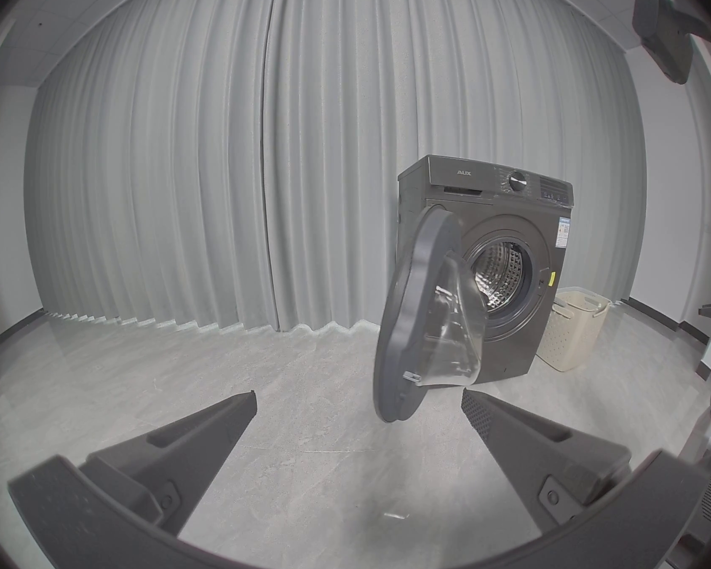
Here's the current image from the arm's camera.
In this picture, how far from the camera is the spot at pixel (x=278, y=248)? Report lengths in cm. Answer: 107.4
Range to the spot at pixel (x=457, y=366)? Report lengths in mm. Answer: 327
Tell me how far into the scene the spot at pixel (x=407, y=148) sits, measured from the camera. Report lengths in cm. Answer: 95.0
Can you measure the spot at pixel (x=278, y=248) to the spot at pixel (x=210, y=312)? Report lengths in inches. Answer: 25.4
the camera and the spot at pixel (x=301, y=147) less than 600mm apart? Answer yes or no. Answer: No.
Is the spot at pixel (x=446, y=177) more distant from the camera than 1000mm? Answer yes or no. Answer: No.
